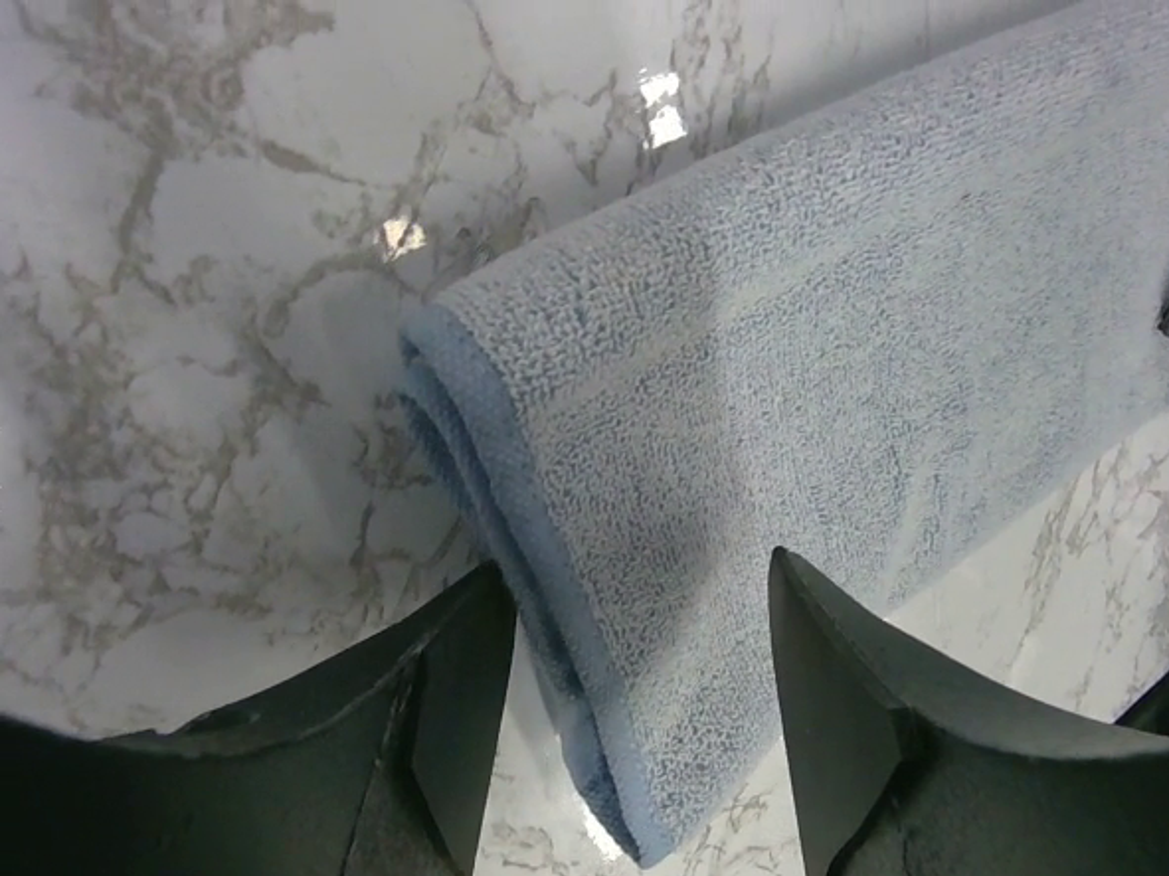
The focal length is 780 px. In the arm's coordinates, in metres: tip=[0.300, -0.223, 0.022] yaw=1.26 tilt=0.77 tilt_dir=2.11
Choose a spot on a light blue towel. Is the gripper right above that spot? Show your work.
Light blue towel: pixel (845, 341)
Going straight down, the gripper lands at: (635, 574)
Gap right in the picture ≈ 0.049 m
Gap up in the picture ≈ 0.040 m
Picture right, in the arm's axes = (cos(yaw), sin(yaw)) = (cos(1.26), sin(1.26)) = (0.306, 0.952)
Picture up, in the arm's axes = (-sin(yaw), cos(yaw)) = (-0.952, 0.306)
Move = gap right · picture right + gap up · picture up = 0.049 · (0.306, 0.952) + 0.040 · (-0.952, 0.306) = (-0.023, 0.059) m
Target = tip + move = (0.300, -0.223) + (-0.023, 0.059) = (0.277, -0.164) m
Length of the move = √((-0.023)² + 0.059²) = 0.063 m
Lined up (within 0.02 m)? 0.063 ≥ 0.02, so no
